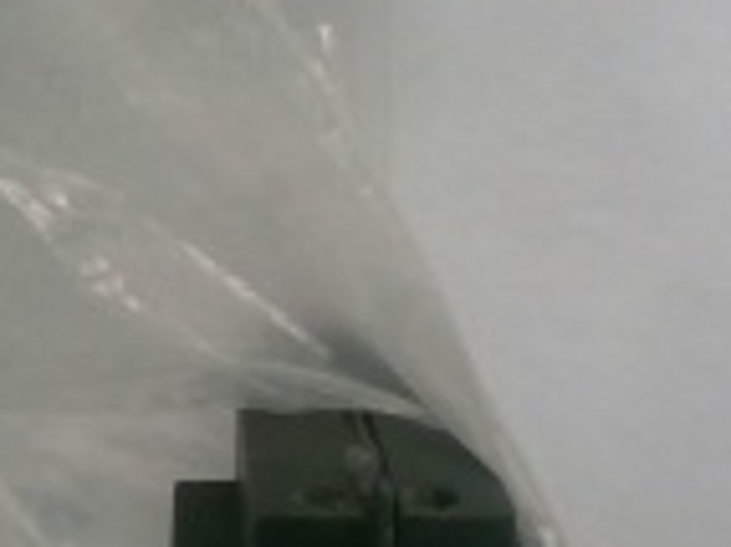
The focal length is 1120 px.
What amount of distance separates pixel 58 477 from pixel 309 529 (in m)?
0.029

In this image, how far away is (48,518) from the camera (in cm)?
9.4

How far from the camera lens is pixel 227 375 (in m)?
0.101

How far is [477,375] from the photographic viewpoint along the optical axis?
0.373ft

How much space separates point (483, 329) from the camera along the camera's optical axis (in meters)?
0.119

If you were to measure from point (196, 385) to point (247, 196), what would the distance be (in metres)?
0.020

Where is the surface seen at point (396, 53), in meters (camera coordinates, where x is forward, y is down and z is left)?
(0.128, -0.024, -0.003)

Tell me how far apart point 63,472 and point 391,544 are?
0.034 meters

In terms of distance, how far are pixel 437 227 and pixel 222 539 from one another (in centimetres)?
4.7

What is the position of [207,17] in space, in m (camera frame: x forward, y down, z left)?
(0.118, -0.027, 0.017)

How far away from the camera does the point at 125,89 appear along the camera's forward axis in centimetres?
11.3

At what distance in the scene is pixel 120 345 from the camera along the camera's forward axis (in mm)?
102

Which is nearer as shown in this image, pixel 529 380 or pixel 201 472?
pixel 201 472

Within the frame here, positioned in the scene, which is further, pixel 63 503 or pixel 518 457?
pixel 518 457

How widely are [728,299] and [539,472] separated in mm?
28

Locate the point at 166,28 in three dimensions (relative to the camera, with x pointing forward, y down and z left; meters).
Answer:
(0.117, -0.026, 0.021)

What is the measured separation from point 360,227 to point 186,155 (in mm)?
19

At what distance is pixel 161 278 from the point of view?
0.343ft

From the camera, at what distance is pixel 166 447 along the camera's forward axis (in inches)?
3.89

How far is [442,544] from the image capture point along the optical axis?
79 millimetres

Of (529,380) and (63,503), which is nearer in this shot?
(63,503)
